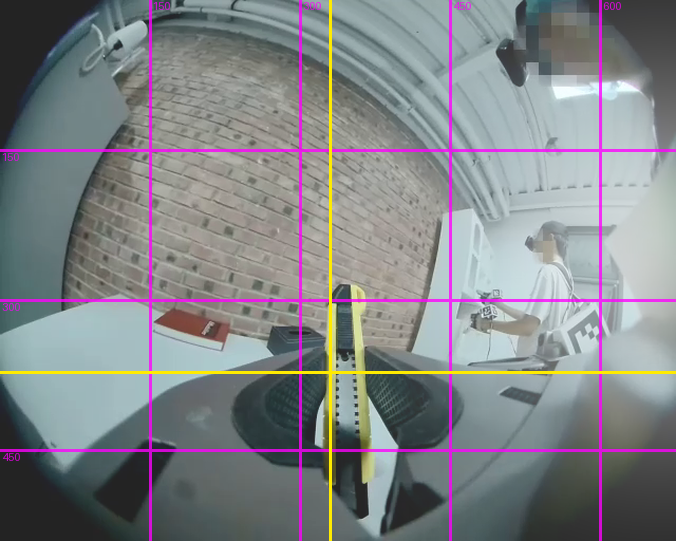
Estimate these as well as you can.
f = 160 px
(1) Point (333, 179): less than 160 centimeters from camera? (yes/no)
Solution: yes
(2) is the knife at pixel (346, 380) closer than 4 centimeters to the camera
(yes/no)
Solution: no
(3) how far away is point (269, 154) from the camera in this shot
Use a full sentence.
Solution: The distance between the lens and point (269, 154) is 59.0 centimeters.
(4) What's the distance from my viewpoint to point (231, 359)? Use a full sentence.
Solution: The camera depth at point (231, 359) is 39.9 centimeters.
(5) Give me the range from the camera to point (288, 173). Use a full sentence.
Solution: The distance between the lens and point (288, 173) is 64.3 centimeters.
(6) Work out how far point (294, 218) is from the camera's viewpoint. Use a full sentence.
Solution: The camera depth at point (294, 218) is 67.3 centimeters.
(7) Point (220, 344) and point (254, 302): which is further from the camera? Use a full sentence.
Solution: Comparing point (220, 344) with point (254, 302), the object at greater depth is point (254, 302).
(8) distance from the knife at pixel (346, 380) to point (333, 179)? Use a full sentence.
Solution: Going straight from the knife at pixel (346, 380) to point (333, 179) covers 85.2 centimeters.
